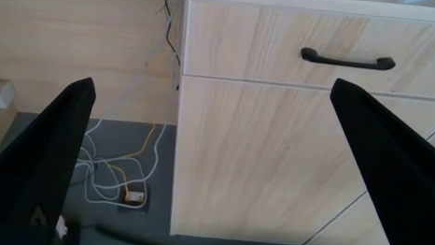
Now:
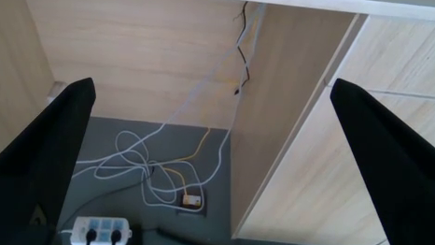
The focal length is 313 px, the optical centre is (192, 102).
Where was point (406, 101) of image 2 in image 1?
[268, 90]
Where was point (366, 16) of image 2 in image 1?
[187, 0]
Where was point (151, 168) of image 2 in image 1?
[96, 165]
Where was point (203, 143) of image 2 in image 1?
[148, 139]
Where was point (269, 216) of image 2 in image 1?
[192, 211]
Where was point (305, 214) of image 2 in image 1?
[227, 209]
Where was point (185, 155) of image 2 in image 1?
[132, 152]
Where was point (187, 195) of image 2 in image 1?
[129, 192]
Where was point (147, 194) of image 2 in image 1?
[89, 191]
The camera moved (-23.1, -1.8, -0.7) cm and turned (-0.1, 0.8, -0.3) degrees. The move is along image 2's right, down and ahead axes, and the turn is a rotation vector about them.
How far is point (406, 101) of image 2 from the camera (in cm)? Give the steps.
Same point in image 1: (268, 90)
Lens distortion: small
Corrected for the turn = (268, 90) rotated by (0.1, -0.8, 0.3) degrees = (263, 90)
Parallax in x = 263 - 406 = -143 px
Pixels from centre = 263 - 192 = 71 px
Depth = (focal length × move right - pixels from centre × move ahead) / parallax = (313 × (-23.1) - 71 × (-0.7)) / (-143) = (-7230.3 - (-49.7)) / (-143) = -7180.6 / (-143) = 50.2 cm
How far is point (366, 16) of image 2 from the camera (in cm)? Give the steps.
Same point in image 1: (187, 0)
Lens distortion: small
Corrected for the turn = (187, 0) rotated by (0.1, -0.8, 0.3) degrees = (183, -1)
Parallax in x = 183 - 366 = -183 px
Pixels from centre = 183 - 192 = -9 px
Depth = (focal length × move right - pixels from centre × move ahead) / parallax = (313 × (-23.1) - (-9) × (-0.7)) / (-183) = (-7230.3 - 6.3) / (-183) = -7236.6 / (-183) = 39.5 cm
